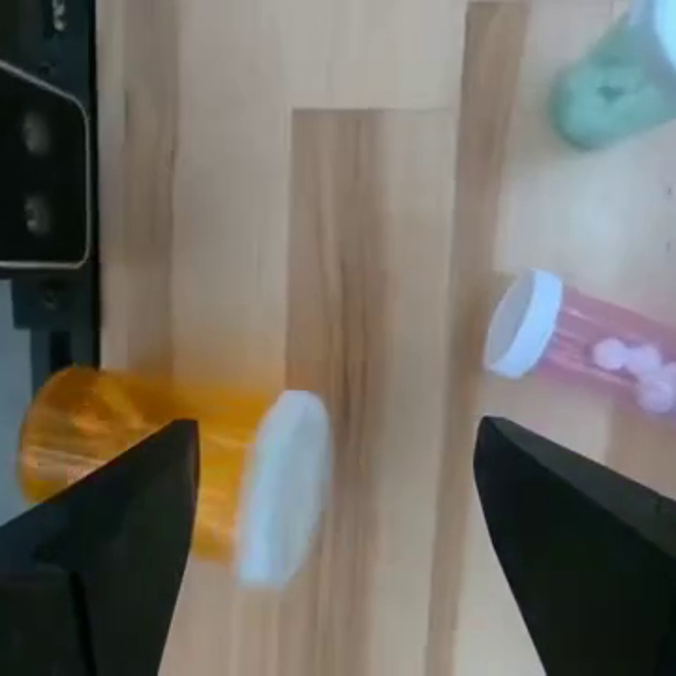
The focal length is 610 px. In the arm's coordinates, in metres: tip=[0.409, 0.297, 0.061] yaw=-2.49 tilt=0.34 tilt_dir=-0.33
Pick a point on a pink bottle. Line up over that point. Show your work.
Pink bottle: at (654, 372)
Where the gripper would land: (365, 392)
Gap right in the image ≈ 0.070 m
Gap up in the image ≈ 0.008 m
Image right, in the arm's axes = (cos(yaw), sin(yaw)) = (cos(-2.49), sin(-2.49)) = (-0.795, -0.606)
Image up, in the arm's axes = (-sin(yaw), cos(yaw)) = (0.606, -0.795)
Move = gap right × image right + gap up × image up = 0.070 × (-0.795, -0.606) + 0.008 × (0.606, -0.795) = (-0.051, -0.049) m
Goal = tip + move = (0.409, 0.297) + (-0.051, -0.049) = (0.358, 0.248) m
Distance to move = √((-0.051)² + (-0.049)²) = 0.071 m
Lined up already (within 0.02 m)? 0.071 ≥ 0.02, so no
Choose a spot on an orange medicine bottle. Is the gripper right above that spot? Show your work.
Orange medicine bottle: at (92, 423)
Where the gripper would land: (365, 392)
Gap right in the image ≈ -0.068 m
Gap up in the image ≈ -0.006 m
Image right, in the arm's axes = (cos(yaw), sin(yaw)) = (cos(-2.49), sin(-2.49)) = (-0.795, -0.606)
Image up, in the arm's axes = (-sin(yaw), cos(yaw)) = (0.606, -0.795)
Move = gap right × image right + gap up × image up = -0.068 × (-0.795, -0.606) + (-0.006) × (0.606, -0.795) = (0.050, 0.046) m
Goal = tip + move = (0.409, 0.297) + (0.050, 0.046) = (0.459, 0.343) m
Distance to move = √(0.050² + 0.046²) = 0.068 m
Lined up (within 0.02 m)? 0.068 ≥ 0.02, so no
